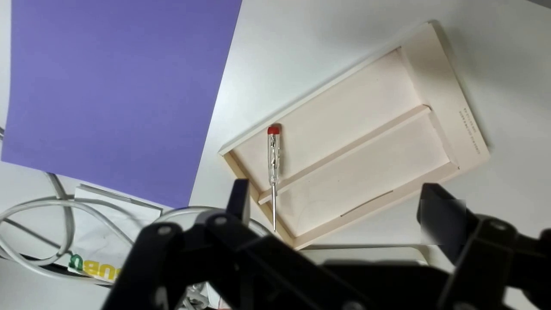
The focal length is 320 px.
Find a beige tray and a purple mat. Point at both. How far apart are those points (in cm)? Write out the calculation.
Beige tray: pixel (454, 94), depth ≈ 36.0 cm
Purple mat: pixel (116, 90), depth ≈ 40.6 cm
Gap in the image plane ≈ 40.9 cm
Depth gap = 40.6 - 36.0 = 4.6 cm
Total distance = sqrt(gap in the image plane^2 + depth gap^2) = sqrt(40.9^2 + 4.6^2) = 41.2 cm
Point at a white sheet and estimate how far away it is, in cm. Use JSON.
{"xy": [92, 241], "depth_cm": 49.1}
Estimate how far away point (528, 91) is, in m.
0.384
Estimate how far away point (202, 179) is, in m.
0.447
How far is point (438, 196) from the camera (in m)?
0.143
